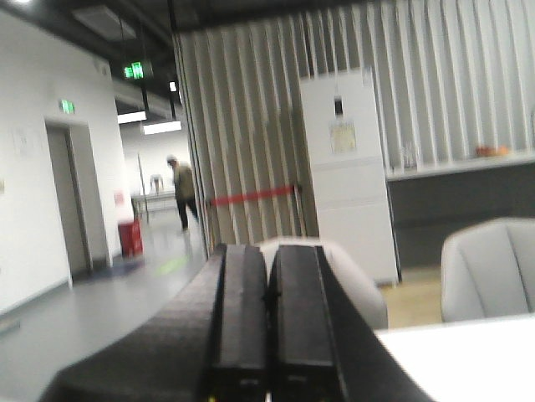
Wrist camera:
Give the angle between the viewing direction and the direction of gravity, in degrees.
85°
